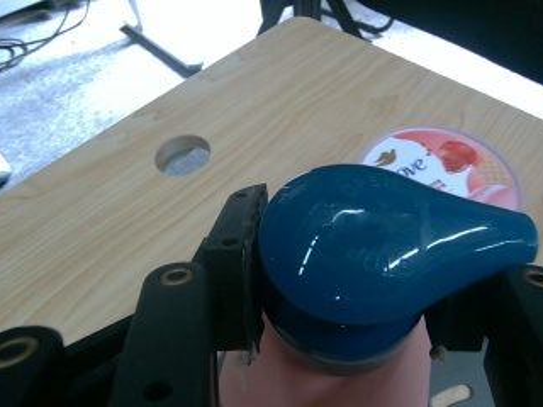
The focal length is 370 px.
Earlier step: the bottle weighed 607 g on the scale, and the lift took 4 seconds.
What distance is the spot at [530, 38] from the camera at in millimetres?
=> 938
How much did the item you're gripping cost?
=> Can't tell from the photo
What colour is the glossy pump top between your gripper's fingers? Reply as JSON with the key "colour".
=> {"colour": "blue"}
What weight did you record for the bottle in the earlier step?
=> The recorded weight was 607 g.
How much more distant than the blue-capped bottle at pixel [382, 255] is the spot at pixel [452, 167] in millimetres?
=> 141
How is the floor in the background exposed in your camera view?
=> Very bright, partly overexposed
